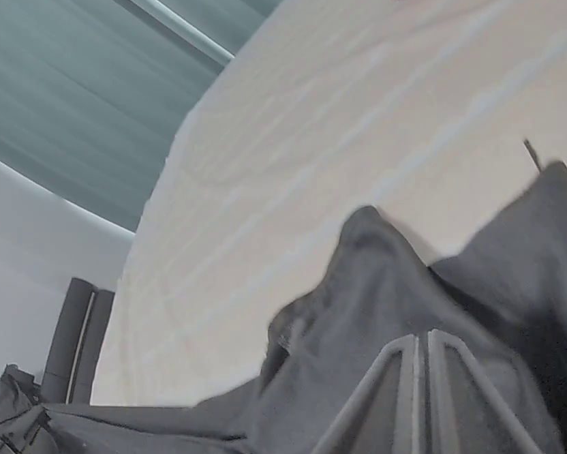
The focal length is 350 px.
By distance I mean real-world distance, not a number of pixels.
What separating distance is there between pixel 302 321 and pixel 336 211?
89mm

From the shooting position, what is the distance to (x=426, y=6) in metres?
0.27

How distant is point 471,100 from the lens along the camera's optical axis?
0.603 feet

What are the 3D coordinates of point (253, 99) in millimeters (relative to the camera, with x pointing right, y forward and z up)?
(-63, 647, 231)

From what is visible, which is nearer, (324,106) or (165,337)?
(324,106)

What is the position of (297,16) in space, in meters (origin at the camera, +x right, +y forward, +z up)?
(0.006, 0.728, 0.470)

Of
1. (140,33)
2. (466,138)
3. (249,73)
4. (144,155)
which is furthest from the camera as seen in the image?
(144,155)

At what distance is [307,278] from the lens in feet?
0.87

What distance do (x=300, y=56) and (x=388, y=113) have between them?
0.34m

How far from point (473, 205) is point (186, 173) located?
794 millimetres

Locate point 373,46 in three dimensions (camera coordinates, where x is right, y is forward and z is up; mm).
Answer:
(85, 330, 187)

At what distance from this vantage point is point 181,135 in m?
1.33

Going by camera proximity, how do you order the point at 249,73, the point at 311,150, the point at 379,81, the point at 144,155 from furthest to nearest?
the point at 144,155 → the point at 249,73 → the point at 311,150 → the point at 379,81

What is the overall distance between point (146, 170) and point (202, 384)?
2012mm

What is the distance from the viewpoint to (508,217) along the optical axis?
117 mm

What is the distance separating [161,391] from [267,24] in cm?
100.9

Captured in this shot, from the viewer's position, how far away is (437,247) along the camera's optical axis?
0.17m

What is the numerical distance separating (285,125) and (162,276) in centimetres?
37.5

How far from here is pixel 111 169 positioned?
2175 millimetres

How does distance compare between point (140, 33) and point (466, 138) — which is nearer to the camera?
point (466, 138)

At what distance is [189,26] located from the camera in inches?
56.98

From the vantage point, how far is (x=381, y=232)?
0.19 meters

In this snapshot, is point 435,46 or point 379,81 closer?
point 435,46
